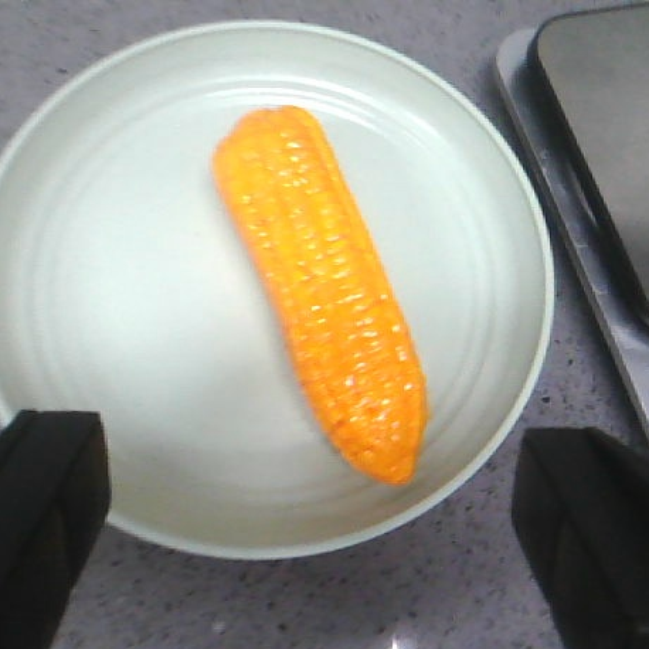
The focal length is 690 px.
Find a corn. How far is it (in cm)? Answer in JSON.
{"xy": [323, 291], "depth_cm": 22.0}
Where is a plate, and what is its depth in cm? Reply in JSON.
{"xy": [75, 285], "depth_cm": 24.8}
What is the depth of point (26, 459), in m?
0.09
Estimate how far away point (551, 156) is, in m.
0.28
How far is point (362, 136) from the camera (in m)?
0.28
